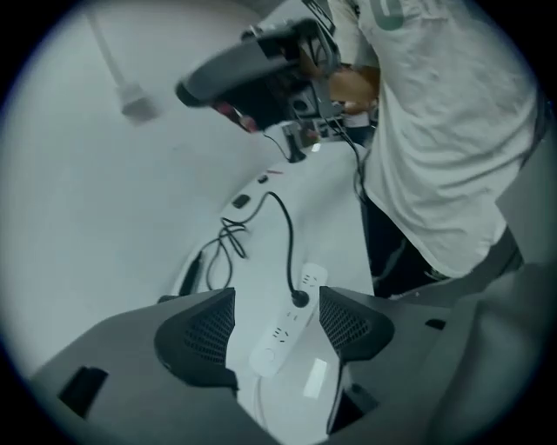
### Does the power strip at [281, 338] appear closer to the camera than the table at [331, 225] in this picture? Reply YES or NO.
YES

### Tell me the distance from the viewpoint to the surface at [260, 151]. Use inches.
Maybe 27.1 in.

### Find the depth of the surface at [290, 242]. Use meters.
0.303 m from the camera.

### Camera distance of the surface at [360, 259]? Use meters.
Around 0.218 m.

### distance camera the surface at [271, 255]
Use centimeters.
Estimated at 30.3 cm.

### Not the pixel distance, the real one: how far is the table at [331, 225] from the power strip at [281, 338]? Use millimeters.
Straight line: 250 mm.

